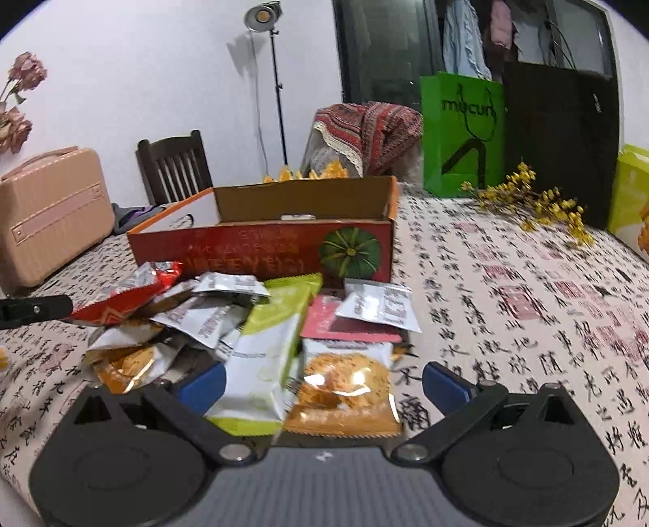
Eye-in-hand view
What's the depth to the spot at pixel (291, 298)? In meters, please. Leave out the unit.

0.238

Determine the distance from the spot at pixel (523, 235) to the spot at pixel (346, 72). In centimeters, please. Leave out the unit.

182.6

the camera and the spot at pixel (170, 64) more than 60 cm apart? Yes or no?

yes

